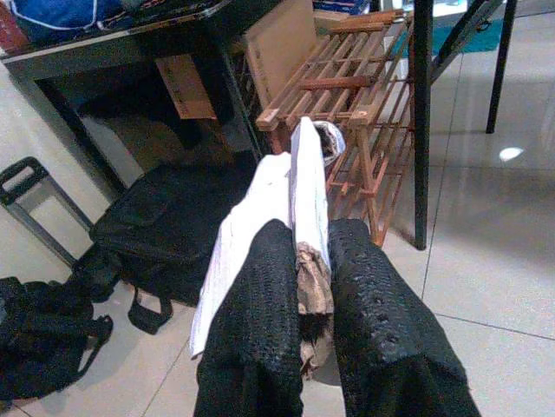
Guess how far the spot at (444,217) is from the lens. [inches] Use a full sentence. The spot at (444,217) appears at a camera distance of 40.4 inches.
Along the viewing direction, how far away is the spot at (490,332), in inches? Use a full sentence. The spot at (490,332) has a depth from the camera of 30.9 inches.
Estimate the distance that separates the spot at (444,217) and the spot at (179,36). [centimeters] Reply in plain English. Straight-line distance, the spot at (444,217) to the spot at (179,36): 83.5 centimeters.
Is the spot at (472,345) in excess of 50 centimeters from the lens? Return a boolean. true
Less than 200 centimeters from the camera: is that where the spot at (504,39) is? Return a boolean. true
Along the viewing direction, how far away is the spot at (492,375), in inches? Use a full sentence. Looking through the camera, the spot at (492,375) is about 28.4 inches away.
